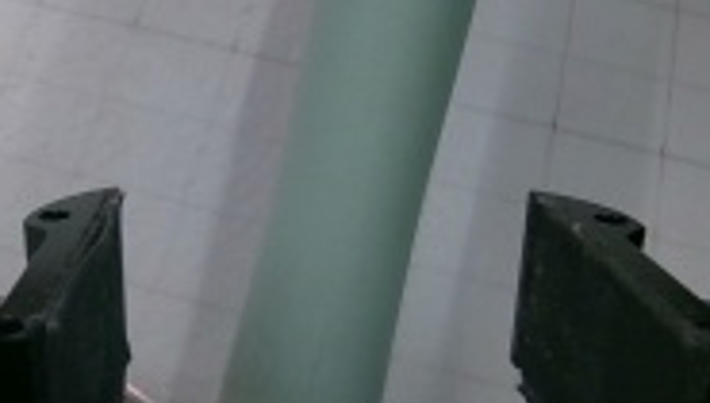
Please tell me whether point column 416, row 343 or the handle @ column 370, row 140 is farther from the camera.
Point column 416, row 343.
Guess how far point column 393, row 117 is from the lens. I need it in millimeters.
About 113 mm.
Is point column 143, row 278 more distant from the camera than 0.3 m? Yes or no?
No.
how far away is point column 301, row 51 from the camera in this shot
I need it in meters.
About 0.19 m.
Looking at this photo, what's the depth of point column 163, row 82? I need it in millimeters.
About 182 mm.
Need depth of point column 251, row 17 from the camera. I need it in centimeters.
About 19 cm.
